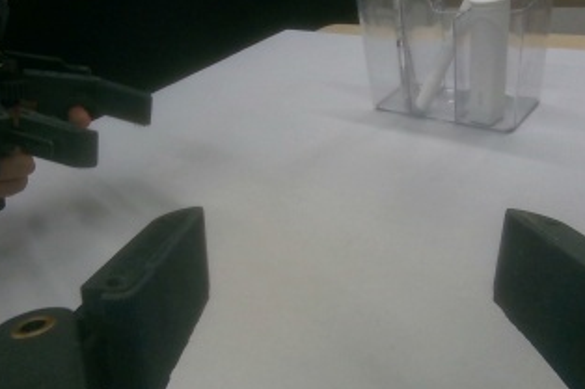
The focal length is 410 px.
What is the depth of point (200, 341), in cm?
20.8
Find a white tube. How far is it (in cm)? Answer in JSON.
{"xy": [490, 2], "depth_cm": 25.5}
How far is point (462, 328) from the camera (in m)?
0.18
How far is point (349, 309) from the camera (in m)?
0.20
